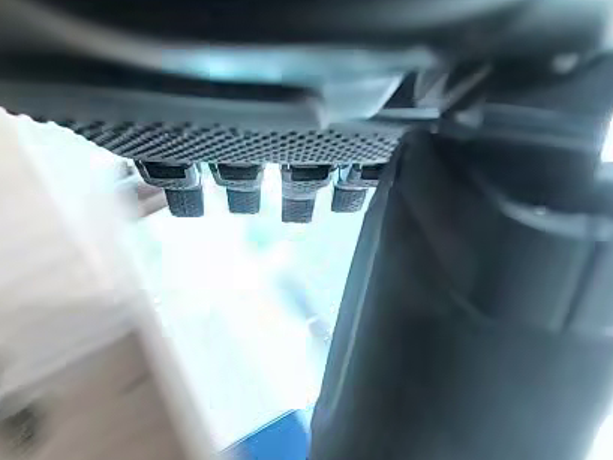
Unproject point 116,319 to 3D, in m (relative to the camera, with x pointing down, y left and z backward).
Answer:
(0.056, 0.120, -0.274)

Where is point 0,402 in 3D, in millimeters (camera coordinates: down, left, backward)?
(106, 189, -258)

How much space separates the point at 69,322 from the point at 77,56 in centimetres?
24.7

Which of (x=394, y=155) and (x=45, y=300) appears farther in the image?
(x=45, y=300)

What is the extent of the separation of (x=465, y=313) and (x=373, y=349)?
14 millimetres

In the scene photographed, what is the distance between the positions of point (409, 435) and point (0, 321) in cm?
25.6

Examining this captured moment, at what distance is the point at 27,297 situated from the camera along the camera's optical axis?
23.8 cm

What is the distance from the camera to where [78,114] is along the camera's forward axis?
0.064m

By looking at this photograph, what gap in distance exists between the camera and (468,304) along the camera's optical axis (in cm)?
5.5

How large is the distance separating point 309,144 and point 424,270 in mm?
32

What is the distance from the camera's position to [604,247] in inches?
2.02

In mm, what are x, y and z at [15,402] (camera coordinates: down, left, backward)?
(108, 184, -264)

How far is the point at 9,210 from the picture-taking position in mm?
215

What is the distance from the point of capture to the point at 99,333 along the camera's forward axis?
273 mm

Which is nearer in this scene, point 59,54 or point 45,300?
point 59,54

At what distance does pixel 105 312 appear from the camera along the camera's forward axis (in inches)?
10.55

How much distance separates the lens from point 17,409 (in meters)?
0.267

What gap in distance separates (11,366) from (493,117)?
29.5 centimetres

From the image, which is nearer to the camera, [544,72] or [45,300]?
[544,72]

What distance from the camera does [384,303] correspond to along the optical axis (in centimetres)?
6.2
